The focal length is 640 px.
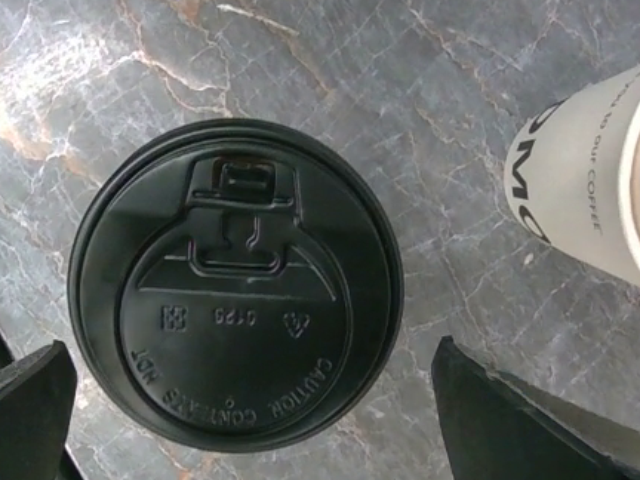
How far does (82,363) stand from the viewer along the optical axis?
273mm

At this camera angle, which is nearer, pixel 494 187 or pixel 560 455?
pixel 560 455

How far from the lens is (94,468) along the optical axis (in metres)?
0.28

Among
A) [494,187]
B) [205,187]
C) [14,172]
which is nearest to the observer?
[205,187]

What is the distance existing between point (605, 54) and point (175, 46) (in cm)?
18.1

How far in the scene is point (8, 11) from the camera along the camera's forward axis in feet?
0.84

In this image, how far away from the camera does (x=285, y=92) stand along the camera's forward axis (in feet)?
0.90

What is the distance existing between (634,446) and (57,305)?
0.786ft

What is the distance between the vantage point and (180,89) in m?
0.27

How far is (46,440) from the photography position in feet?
0.41

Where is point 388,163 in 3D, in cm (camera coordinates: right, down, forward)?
(2.9, -3.2, 28.2)

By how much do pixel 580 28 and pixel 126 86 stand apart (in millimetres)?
192

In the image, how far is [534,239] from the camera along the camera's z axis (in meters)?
0.29

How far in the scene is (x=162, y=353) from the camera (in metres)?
0.16

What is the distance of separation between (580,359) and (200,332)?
20.8 cm

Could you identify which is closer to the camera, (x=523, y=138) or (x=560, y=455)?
(x=560, y=455)

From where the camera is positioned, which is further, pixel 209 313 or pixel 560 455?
pixel 209 313

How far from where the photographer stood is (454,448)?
13.6 centimetres

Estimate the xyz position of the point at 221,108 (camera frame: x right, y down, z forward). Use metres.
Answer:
(-0.042, -0.055, 0.270)

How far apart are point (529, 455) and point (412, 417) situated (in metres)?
0.20

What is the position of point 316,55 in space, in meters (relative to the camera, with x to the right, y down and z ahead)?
(-0.002, -0.076, 0.273)

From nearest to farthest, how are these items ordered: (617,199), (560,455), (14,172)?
(560,455)
(617,199)
(14,172)

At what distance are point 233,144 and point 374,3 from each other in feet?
0.48
